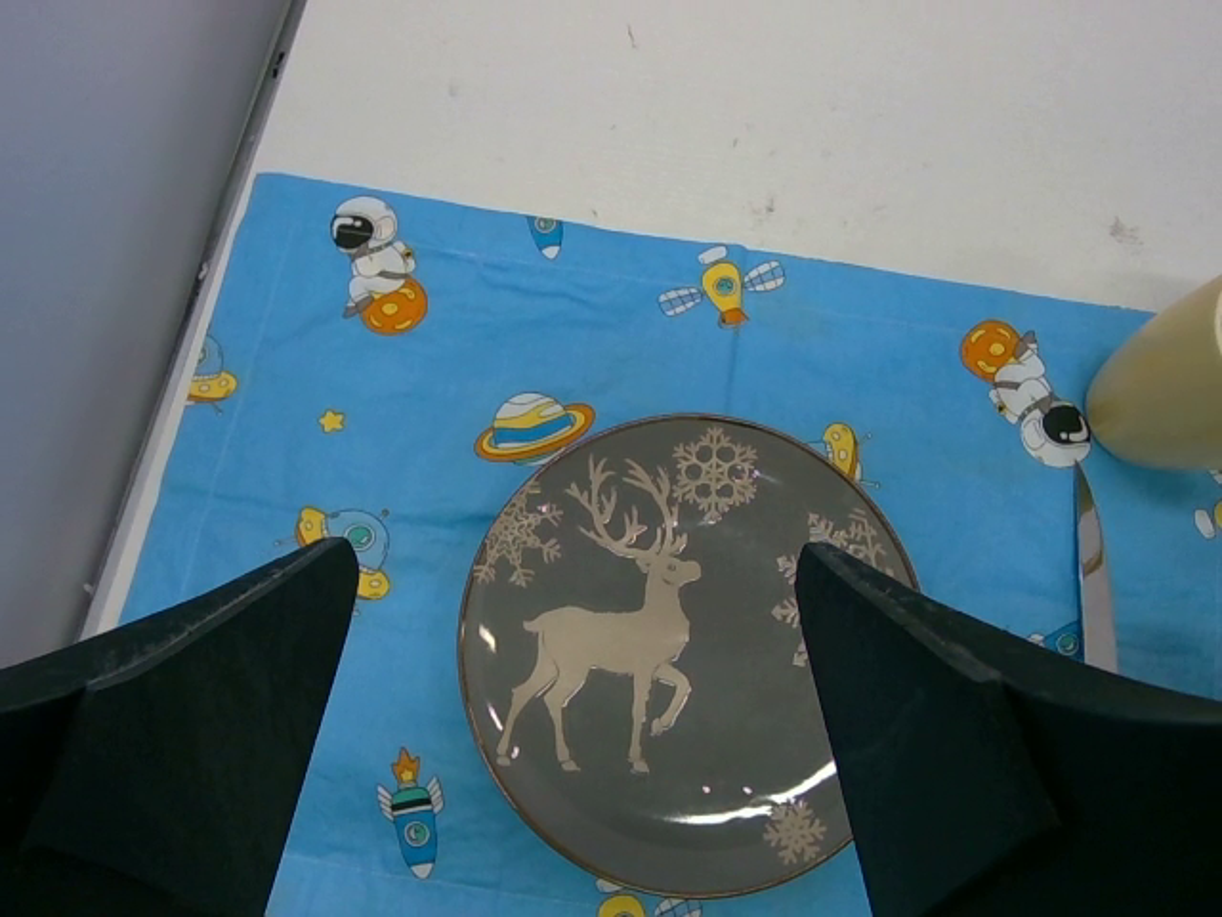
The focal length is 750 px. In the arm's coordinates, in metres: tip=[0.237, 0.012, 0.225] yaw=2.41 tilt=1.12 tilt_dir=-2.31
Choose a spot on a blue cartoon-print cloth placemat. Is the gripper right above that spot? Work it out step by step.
Blue cartoon-print cloth placemat: pixel (503, 335)
Spot straight below the gripper: (587, 613)
Offset right in the picture ≈ -0.045 m
Offset up in the picture ≈ 0.141 m
Picture right, in the arm's axes = (cos(yaw), sin(yaw)) = (cos(2.41), sin(2.41)) = (-0.744, 0.668)
Picture up, in the arm's axes = (-sin(yaw), cos(yaw)) = (-0.668, -0.744)
Move = offset right × picture right + offset up × picture up = -0.045 × (-0.744, 0.668) + 0.141 × (-0.668, -0.744) = (-0.061, -0.135) m
Target = tip + move = (0.237, 0.012) + (-0.061, -0.135) = (0.176, -0.123) m
Distance to move = √((-0.061)² + (-0.135)²) = 0.148 m
Lined up (within 0.02 m)? 0.148 ≥ 0.02, so no
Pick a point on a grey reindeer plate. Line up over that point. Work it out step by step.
Grey reindeer plate: pixel (638, 688)
Spot straight below the gripper: (587, 613)
Offset right in the picture ≈ 0.024 m
Offset up in the picture ≈ -0.035 m
Picture right, in the arm's axes = (cos(yaw), sin(yaw)) = (cos(2.41), sin(2.41)) = (-0.744, 0.668)
Picture up, in the arm's axes = (-sin(yaw), cos(yaw)) = (-0.668, -0.744)
Move = offset right × picture right + offset up × picture up = 0.024 × (-0.744, 0.668) + (-0.035) × (-0.668, -0.744) = (0.006, 0.042) m
Target = tip + move = (0.237, 0.012) + (0.006, 0.042) = (0.243, 0.054) m
Distance to move = √(0.006² + 0.042²) = 0.042 m
Already lined up (within 0.02 m)? 0.042 ≥ 0.02, so no
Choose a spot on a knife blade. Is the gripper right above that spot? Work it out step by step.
Knife blade: pixel (1093, 558)
Spot straight below the gripper: (587, 613)
Offset right in the picture ≈ 0.247 m
Offset up in the picture ≈ 0.026 m
Picture right, in the arm's axes = (cos(yaw), sin(yaw)) = (cos(2.41), sin(2.41)) = (-0.744, 0.668)
Picture up, in the arm's axes = (-sin(yaw), cos(yaw)) = (-0.668, -0.744)
Move = offset right × picture right + offset up × picture up = 0.247 × (-0.744, 0.668) + 0.026 × (-0.668, -0.744) = (-0.201, 0.146) m
Target = tip + move = (0.237, 0.012) + (-0.201, 0.146) = (0.036, 0.158) m
Distance to move = √((-0.201)² + 0.146²) = 0.248 m
Lined up (within 0.02 m)? 0.248 ≥ 0.02, so no
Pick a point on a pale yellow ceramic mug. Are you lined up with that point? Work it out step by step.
Pale yellow ceramic mug: pixel (1156, 396)
Spot straight below the gripper: (587, 613)
Offset right in the picture ≈ 0.250 m
Offset up in the picture ≈ 0.090 m
Picture right, in the arm's axes = (cos(yaw), sin(yaw)) = (cos(2.41), sin(2.41)) = (-0.744, 0.668)
Picture up, in the arm's axes = (-sin(yaw), cos(yaw)) = (-0.668, -0.744)
Move = offset right × picture right + offset up × picture up = 0.250 × (-0.744, 0.668) + 0.090 × (-0.668, -0.744) = (-0.246, 0.100) m
Target = tip + move = (0.237, 0.012) + (-0.246, 0.100) = (-0.009, 0.112) m
Distance to move = √((-0.246)² + 0.100²) = 0.266 m
Lined up (within 0.02 m)? 0.266 ≥ 0.02, so no
